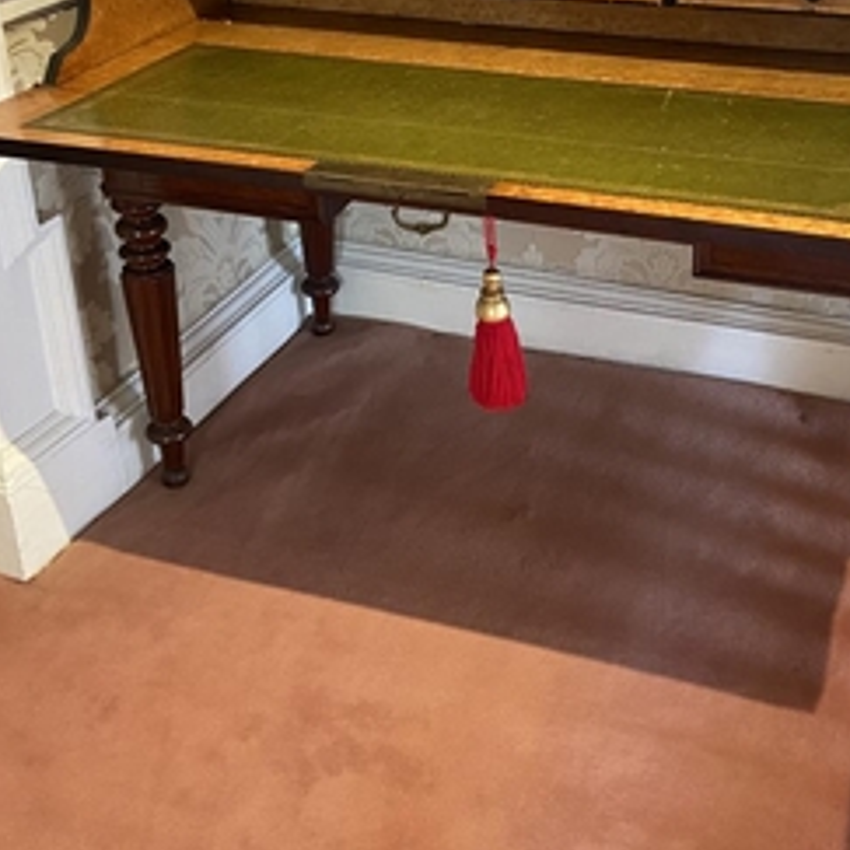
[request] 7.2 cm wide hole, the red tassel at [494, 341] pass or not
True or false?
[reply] True
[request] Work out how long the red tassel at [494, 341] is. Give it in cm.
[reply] 22.6 cm
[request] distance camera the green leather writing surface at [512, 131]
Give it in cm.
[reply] 208.9 cm
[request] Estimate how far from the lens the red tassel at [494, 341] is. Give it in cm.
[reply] 219.5 cm
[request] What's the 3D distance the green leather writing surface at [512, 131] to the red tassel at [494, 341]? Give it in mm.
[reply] 264 mm
